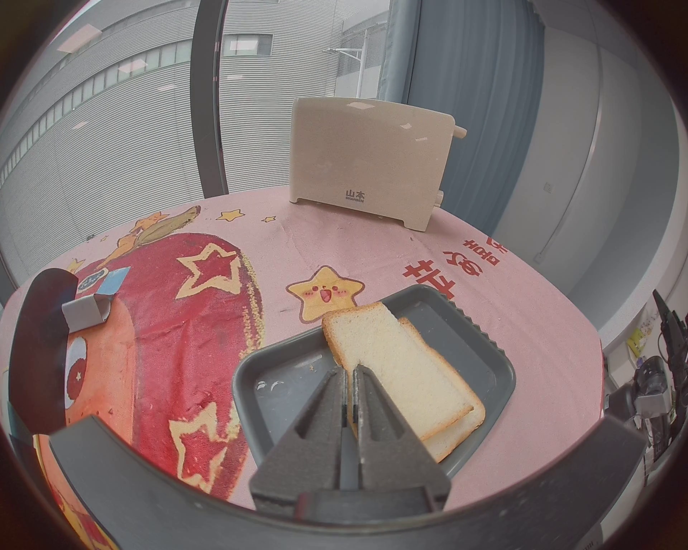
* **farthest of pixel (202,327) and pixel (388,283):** pixel (388,283)
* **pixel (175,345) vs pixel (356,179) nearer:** pixel (175,345)
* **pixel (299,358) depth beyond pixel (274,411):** 2 centimeters
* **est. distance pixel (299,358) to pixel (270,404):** 3 centimeters
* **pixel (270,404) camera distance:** 8 centimeters
